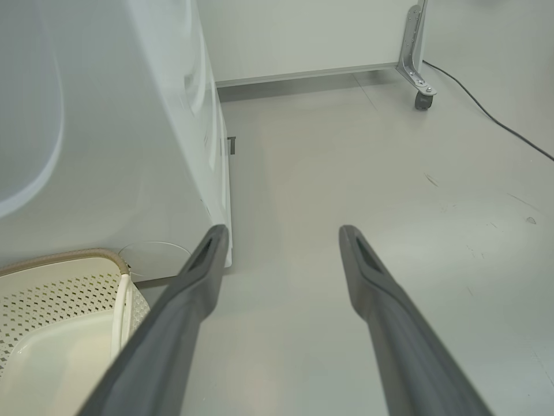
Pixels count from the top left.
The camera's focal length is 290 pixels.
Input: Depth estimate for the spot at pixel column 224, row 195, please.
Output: Roughly 49.5 cm
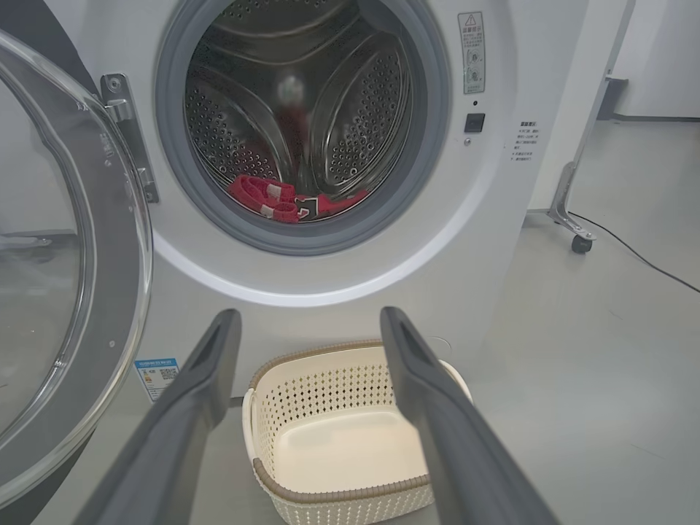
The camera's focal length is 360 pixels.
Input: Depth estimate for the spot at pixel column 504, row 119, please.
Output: Roughly 40.3 cm
